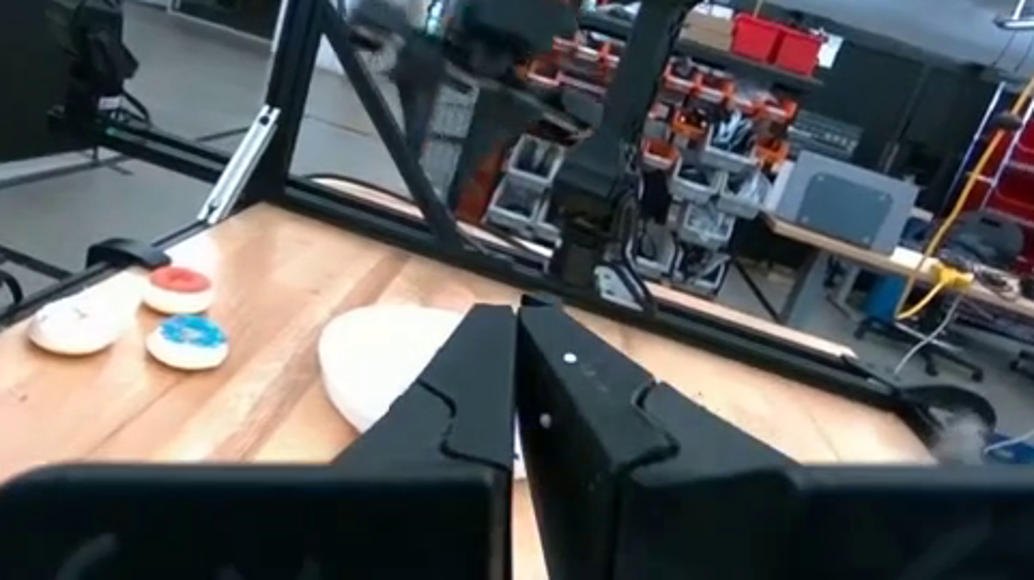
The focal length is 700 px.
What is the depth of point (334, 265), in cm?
66.5
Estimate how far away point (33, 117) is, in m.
2.673
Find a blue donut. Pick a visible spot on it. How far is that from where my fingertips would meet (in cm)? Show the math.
Where the fingertips would meet: at (509, 319), depth ≈ 10.9 cm
Blue donut: at (190, 329), depth ≈ 45.3 cm
Ahead = object depth − fingertip depth = 45.3 − 10.9 = 34.4 cm
Right of the fingertips ≈ -17.5 cm
Down from the fingertips ≈ 6.5 cm
Distance = √(ahead² + right² + down²) = √(34.4² + (-17.5)² + 6.5²) = 39.1 cm
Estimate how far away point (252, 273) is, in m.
0.593
